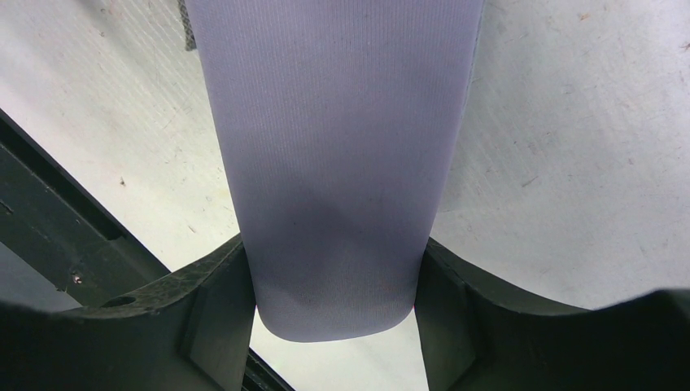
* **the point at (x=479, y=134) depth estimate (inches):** 5.1
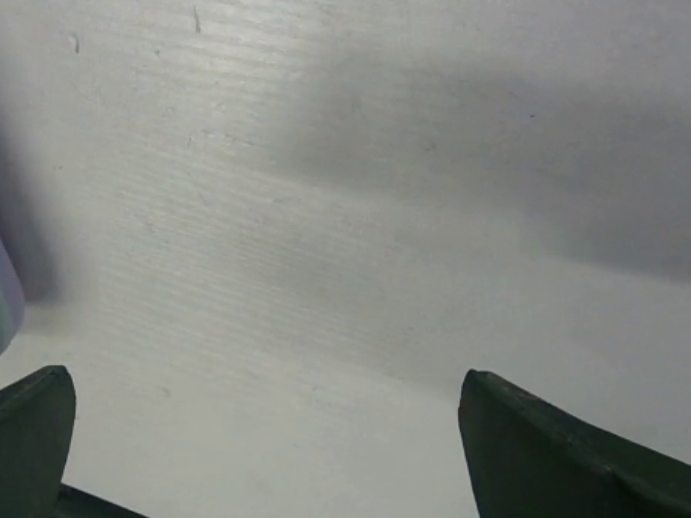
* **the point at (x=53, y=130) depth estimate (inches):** 8.0
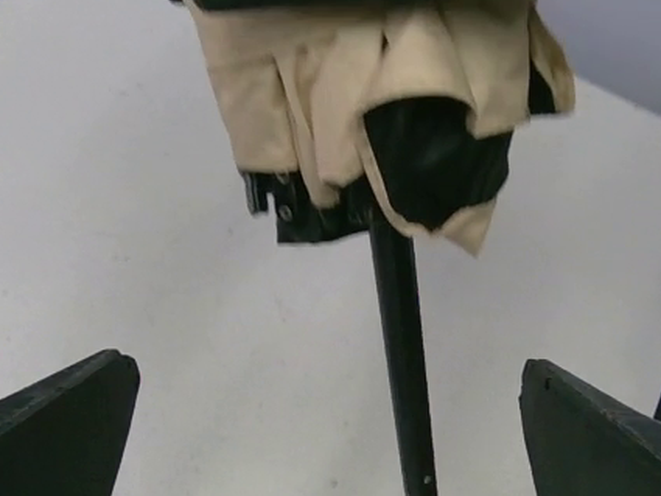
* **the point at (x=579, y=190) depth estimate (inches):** 24.6
